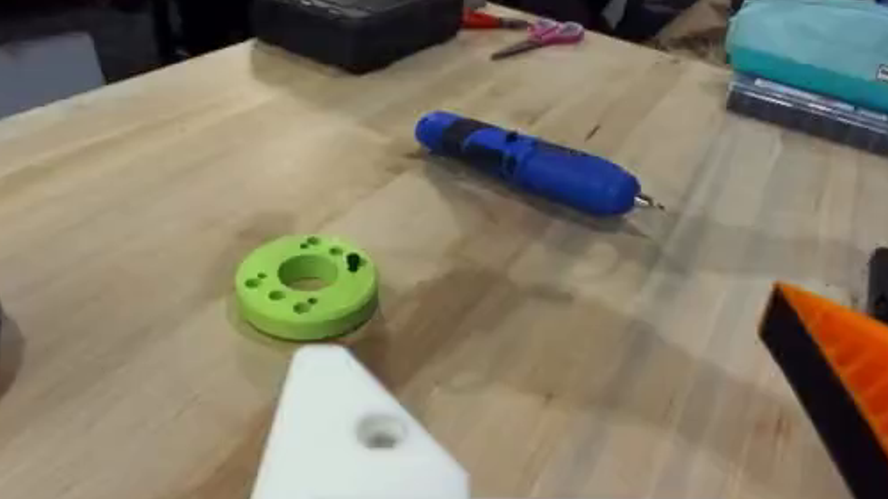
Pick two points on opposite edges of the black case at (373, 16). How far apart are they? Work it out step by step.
Physical size ≈ 26.3 cm
Opposite edges: (254, 37), (461, 1)
Size in pixels = √((461 - 254)² + (37 - 1)²) = 210 px
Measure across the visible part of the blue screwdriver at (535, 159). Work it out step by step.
Physical size ≈ 4.4 cm
Opposite edges: (525, 192), (542, 141)
Size in pixels = √((542 - 525)² + (192 - 141)²) = 54 px
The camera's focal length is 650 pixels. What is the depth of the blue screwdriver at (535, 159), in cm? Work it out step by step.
Depth = focal length × physical size / size in pixels = 650 × 4.4 / 54 = 53.0 cm
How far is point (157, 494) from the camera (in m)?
0.301
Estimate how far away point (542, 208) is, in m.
0.547
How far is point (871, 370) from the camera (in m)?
0.162
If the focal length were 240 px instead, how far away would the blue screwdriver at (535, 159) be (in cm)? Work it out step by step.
Depth = focal length × physical size / size in pixels = 240 × 4.4 / 54 = 19.6 cm
